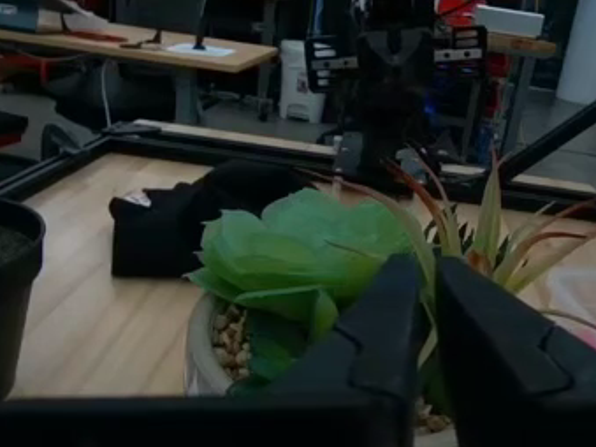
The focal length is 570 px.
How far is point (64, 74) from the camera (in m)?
3.064
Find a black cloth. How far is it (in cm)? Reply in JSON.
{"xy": [155, 243], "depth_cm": 48.0}
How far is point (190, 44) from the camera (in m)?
2.481
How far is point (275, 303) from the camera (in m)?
0.194
